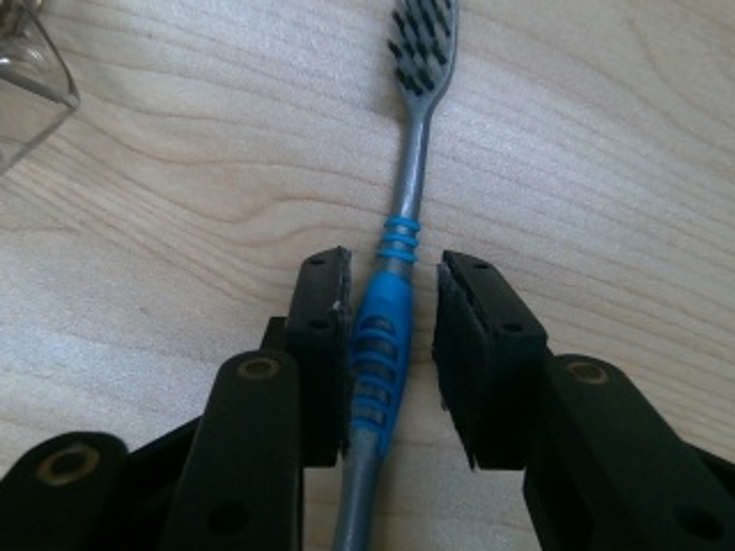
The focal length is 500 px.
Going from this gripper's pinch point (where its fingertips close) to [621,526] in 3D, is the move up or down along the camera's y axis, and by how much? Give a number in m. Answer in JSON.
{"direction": "down", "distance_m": 0.019}

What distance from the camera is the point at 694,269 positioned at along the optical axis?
12.2 centimetres

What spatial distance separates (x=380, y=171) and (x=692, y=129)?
0.08m

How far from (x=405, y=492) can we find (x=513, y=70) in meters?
0.10

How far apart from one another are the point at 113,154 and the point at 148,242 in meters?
0.02

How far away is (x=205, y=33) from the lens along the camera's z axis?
0.11 metres

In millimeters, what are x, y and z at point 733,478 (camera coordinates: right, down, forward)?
(45, 25, 62)

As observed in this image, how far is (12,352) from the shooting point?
10.7 centimetres

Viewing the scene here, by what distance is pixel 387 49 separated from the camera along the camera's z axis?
0.370 ft

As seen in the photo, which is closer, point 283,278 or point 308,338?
point 308,338

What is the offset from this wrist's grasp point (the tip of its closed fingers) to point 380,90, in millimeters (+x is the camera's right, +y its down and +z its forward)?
(-3, -48, 1)

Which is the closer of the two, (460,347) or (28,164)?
(460,347)

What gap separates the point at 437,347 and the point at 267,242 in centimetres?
4.5

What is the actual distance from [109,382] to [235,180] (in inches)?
2.10

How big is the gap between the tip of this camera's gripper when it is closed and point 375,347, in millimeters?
26

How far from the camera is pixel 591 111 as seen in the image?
118 mm

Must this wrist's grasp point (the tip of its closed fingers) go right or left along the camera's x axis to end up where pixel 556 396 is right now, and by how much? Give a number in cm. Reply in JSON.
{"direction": "right", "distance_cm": 2.0}

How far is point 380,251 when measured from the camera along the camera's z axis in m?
0.11

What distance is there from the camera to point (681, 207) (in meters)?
0.12

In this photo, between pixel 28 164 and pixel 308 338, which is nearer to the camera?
pixel 308 338

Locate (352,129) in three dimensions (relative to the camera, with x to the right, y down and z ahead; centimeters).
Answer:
(-0.4, -3.3, 11.3)

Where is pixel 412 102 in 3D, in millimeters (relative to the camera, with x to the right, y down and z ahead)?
(10, -38, 109)

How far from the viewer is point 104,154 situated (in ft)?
0.35

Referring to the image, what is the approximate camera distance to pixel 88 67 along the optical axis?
107 millimetres

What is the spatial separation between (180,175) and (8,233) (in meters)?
0.04
